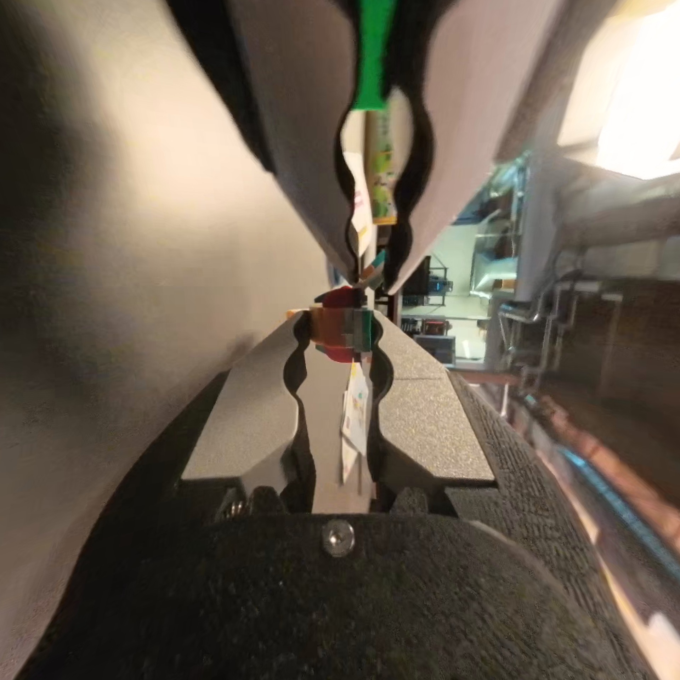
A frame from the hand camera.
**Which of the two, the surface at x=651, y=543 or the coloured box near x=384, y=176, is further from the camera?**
surface at x=651, y=543

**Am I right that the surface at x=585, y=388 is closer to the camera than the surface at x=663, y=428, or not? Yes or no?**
no

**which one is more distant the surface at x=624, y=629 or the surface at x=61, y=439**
surface at x=61, y=439

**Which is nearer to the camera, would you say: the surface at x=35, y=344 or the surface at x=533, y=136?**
surface at x=35, y=344

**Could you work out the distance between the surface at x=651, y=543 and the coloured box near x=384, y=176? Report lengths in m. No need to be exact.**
3.4

